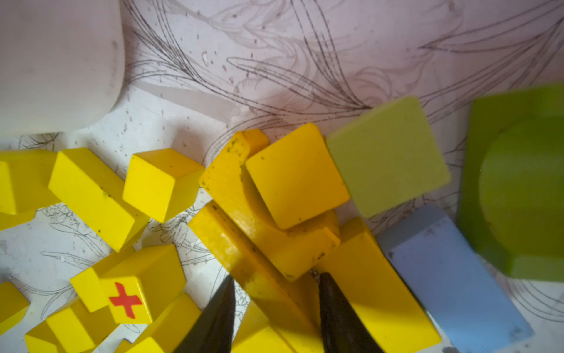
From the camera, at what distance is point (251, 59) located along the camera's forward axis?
98 mm

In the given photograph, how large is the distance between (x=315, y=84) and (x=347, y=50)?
0.019 m

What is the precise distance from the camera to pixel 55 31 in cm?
7.3

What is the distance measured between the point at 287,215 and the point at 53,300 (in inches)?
9.42

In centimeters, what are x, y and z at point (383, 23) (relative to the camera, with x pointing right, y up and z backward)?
(4.5, 5.9, -8.4)

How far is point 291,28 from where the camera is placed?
0.091 meters

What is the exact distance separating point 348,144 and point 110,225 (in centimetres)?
14.1

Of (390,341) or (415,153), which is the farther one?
(390,341)

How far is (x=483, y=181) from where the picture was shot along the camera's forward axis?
77mm

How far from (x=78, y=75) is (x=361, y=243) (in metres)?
0.142

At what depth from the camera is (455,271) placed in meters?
0.083

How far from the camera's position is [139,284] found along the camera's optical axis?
0.344ft

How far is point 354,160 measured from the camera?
0.225ft

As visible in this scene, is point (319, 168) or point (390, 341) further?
point (390, 341)

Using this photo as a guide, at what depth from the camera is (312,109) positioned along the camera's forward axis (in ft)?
0.316

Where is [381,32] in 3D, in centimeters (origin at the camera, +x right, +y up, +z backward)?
(4.5, 5.6, -8.5)

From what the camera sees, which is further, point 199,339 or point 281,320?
point 281,320
